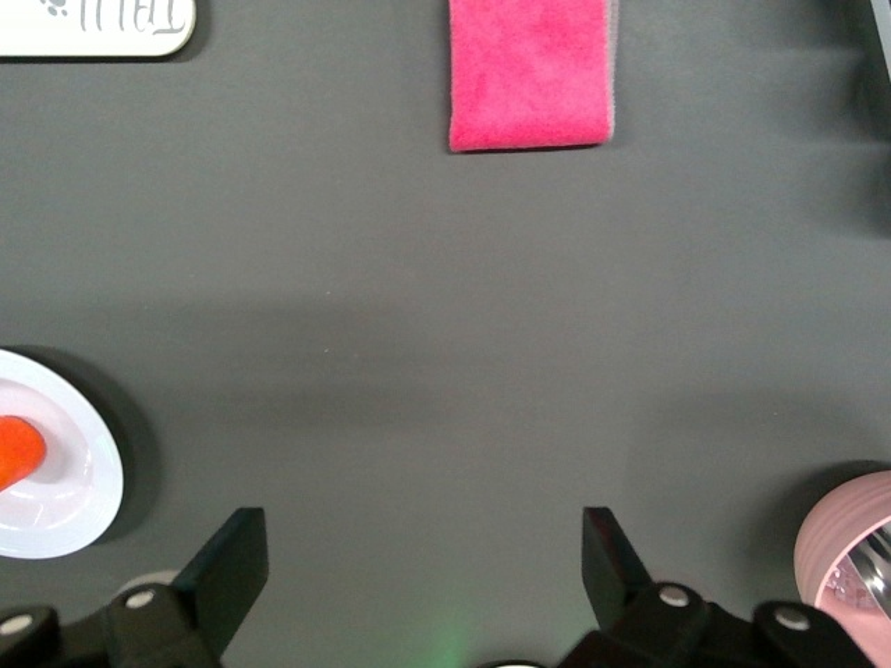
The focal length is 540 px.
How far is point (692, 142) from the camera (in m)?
0.410
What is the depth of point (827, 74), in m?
0.394
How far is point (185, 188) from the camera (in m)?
0.434
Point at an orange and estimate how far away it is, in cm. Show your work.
Pixel: (21, 452)
Opposite edges: (22, 419), (22, 479)
Span in the image = 479 - 419 = 60 px
True span: about 5.4 cm
Distance from the camera = focal length * true span / span in the image = 540 * 5.4 / 60 = 48.6 cm
